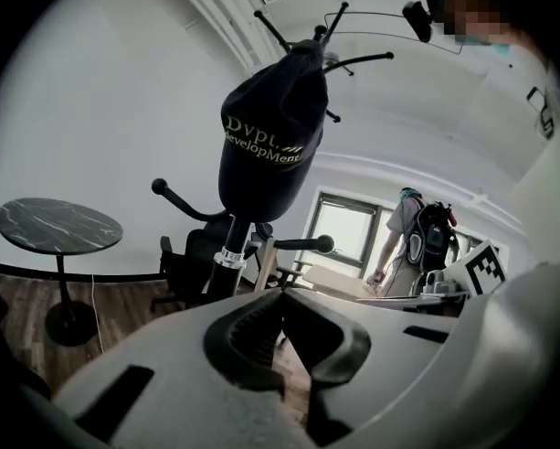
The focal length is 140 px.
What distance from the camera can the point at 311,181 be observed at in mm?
1928

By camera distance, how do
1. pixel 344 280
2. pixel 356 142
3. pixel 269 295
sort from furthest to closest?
pixel 356 142 → pixel 344 280 → pixel 269 295

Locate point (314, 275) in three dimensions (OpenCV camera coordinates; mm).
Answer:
(316, 469, 1201)

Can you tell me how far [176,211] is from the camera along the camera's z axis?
1.28 meters

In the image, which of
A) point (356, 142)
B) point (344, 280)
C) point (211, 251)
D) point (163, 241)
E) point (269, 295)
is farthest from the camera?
point (356, 142)

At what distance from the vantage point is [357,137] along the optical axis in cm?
164.5

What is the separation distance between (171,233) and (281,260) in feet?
4.65

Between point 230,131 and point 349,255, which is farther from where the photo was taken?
point 349,255

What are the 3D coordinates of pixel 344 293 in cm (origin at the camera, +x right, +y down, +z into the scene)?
(50.2, 53.6, 95.5)

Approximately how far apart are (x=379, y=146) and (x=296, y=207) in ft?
4.88

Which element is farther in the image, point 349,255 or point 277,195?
point 349,255

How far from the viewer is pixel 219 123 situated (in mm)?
1361

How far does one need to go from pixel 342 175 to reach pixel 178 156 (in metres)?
2.02

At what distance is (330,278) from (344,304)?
1317mm

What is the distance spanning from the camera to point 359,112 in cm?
166.9

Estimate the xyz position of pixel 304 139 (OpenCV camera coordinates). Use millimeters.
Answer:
(23, -78, 113)

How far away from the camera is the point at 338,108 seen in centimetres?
178.3

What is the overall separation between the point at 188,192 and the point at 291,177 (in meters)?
1.59

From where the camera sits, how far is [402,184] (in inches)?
49.30

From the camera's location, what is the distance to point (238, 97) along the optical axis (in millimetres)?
84

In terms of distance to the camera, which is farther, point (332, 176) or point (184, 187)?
point (332, 176)

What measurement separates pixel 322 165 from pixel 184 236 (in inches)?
75.41

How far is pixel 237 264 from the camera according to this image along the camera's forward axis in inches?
8.32
